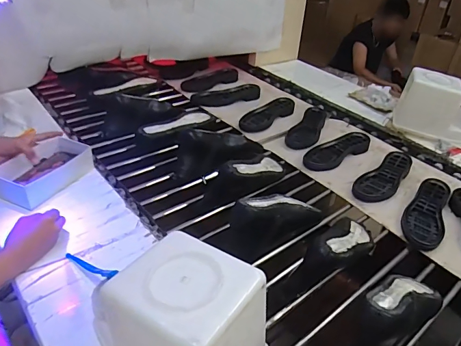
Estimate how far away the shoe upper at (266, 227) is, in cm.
78.4
